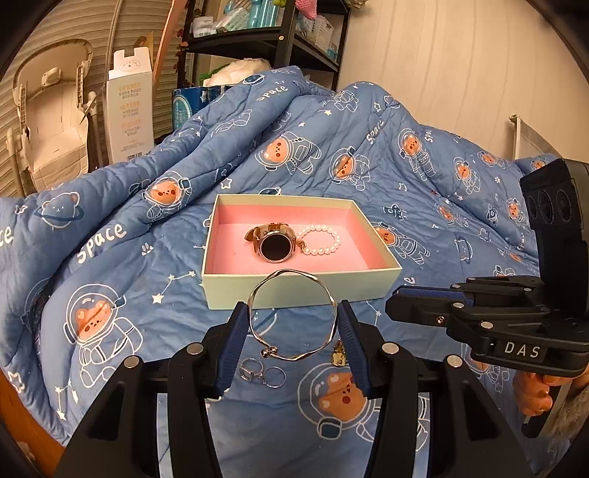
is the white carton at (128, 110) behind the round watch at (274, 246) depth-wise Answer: Yes
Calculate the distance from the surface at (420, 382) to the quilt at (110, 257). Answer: Approximately 28.7 cm
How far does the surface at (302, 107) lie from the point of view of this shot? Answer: Approximately 41.3 cm
